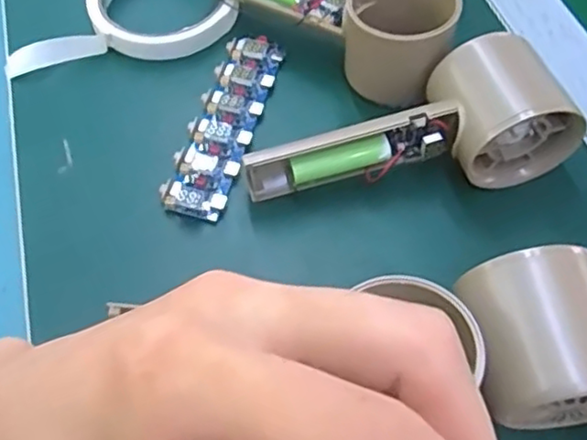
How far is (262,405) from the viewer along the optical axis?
0.118 m

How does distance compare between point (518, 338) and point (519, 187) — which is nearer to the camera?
point (518, 338)

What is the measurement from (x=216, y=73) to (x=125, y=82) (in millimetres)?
61

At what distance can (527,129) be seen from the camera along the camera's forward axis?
33.2cm

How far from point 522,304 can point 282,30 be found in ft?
0.715

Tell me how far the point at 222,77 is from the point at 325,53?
0.065 meters

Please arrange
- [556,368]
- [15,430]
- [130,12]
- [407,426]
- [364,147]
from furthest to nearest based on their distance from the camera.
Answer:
[130,12] > [364,147] > [556,368] > [15,430] > [407,426]

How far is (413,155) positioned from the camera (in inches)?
13.53

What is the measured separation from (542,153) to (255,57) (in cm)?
16.2

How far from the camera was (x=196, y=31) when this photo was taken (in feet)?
1.262

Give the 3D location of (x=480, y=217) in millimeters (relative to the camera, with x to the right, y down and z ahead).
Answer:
(94, -2, 349)

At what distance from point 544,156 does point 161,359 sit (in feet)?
0.891

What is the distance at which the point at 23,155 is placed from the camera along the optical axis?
1.286 feet

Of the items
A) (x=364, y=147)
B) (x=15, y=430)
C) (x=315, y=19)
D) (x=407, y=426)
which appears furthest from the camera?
(x=315, y=19)

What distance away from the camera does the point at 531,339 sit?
25.7cm

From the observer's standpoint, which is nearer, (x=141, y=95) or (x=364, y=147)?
(x=364, y=147)

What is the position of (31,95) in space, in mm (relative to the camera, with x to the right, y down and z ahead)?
(-160, -76, 382)

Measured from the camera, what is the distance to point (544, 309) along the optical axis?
25.8 centimetres

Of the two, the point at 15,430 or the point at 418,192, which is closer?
the point at 15,430

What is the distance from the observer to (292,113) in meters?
0.378

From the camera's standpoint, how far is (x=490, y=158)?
0.336 m

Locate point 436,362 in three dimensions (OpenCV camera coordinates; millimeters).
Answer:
(27, 27, 133)

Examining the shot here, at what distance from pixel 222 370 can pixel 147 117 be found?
0.300 m
